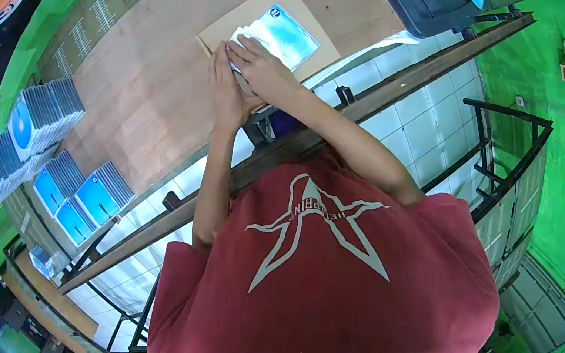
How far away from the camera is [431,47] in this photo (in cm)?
113.9

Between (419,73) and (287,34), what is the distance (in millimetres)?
350

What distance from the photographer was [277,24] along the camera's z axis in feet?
1.171

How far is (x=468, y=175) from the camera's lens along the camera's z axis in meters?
1.618

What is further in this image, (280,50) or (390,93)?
(390,93)

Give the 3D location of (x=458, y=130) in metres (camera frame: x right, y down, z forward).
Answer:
(1.417, -0.360, 1.399)

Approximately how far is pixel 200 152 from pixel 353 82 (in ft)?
3.399

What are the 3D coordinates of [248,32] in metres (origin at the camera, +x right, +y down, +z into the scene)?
(-0.062, -0.267, 0.358)

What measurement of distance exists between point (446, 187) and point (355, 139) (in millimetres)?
1744

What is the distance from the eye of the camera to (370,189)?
13.19 inches

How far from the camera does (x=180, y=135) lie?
48.4 centimetres

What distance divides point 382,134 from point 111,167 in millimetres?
1521

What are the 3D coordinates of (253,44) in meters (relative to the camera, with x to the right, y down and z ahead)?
(-0.050, -0.228, 0.345)

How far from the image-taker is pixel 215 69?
373 millimetres

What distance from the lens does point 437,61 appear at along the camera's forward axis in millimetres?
439

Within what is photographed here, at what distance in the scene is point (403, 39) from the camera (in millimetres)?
436

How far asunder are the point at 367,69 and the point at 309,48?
987mm

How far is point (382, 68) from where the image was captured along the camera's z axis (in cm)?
117.5

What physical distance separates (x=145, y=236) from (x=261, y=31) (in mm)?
623
